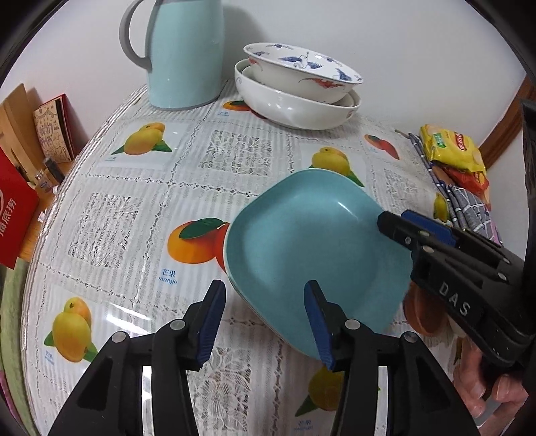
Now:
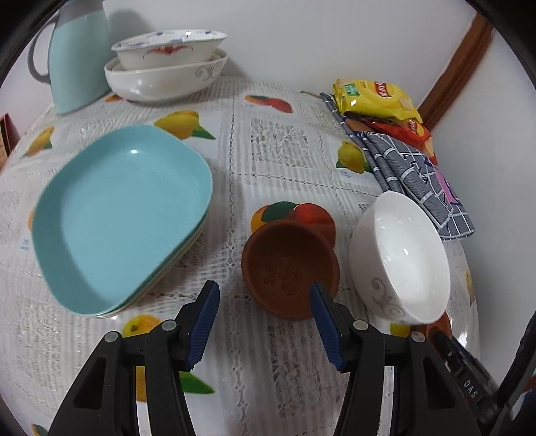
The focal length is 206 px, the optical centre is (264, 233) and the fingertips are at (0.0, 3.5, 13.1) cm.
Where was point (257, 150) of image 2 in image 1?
[392, 202]
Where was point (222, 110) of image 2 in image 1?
[359, 153]
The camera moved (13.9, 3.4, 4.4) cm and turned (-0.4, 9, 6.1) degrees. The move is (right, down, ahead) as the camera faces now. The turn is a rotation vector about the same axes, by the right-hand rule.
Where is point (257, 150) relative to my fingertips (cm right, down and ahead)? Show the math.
Match in image 1: (392, 202)
Lens distortion: too large to triangulate
Depth by eye ≈ 22.0 cm
Right of the camera ≈ -0.8 cm
Down from the camera ≈ -9.3 cm
Offset = (right, down, depth) - fingertips = (-0.8, -9.3, 22.0) - (0.0, 3.5, 13.1) = (-0.8, -12.8, 8.9) cm
Between the fingers? no
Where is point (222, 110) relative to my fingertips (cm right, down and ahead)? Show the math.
Match in image 1: (359, 153)
Lens distortion: too large to triangulate
Depth by eye ≈ 24.2 cm
Right of the camera ≈ -5.7 cm
Down from the camera ≈ -16.9 cm
Offset = (right, down, depth) - fingertips = (-5.7, -16.9, 24.2) - (0.0, 3.5, 13.1) = (-5.7, -20.4, 11.1) cm
Between the fingers? no
